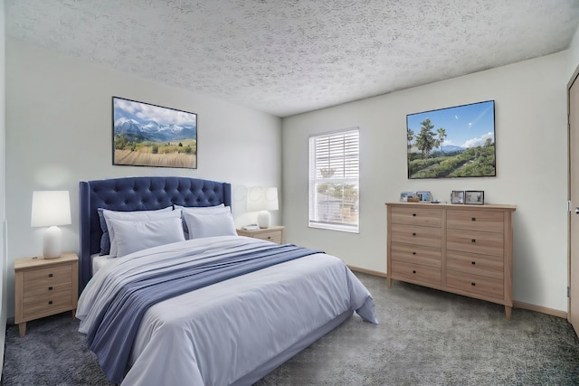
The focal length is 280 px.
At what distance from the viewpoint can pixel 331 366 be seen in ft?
6.54

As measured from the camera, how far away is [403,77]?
132 inches

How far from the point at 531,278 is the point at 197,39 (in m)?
4.00

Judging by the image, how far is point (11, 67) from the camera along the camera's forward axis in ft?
8.45

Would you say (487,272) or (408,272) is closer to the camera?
(487,272)

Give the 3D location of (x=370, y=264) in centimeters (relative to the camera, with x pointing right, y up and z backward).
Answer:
(118, -104, -412)

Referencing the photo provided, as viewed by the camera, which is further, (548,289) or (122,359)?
(548,289)

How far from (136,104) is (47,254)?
6.00ft

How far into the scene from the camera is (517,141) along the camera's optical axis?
9.73 feet

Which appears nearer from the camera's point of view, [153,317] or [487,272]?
[153,317]

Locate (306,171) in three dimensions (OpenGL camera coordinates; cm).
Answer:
(29, 38, -491)

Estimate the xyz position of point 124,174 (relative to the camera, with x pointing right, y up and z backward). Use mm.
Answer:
(-1924, 211, -3309)

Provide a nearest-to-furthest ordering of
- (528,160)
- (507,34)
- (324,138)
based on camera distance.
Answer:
(507,34), (528,160), (324,138)

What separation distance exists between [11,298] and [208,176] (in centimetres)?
237

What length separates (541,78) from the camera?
2832mm

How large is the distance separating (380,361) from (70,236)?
314 centimetres

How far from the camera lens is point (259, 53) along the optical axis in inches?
109

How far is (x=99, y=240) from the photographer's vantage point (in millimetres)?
2998

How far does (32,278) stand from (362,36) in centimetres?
349

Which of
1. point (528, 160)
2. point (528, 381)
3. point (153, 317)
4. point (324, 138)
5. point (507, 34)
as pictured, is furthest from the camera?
point (324, 138)

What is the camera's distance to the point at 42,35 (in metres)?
2.50

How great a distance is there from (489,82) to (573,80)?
2.45 ft

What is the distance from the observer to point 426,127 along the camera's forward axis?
11.8 ft
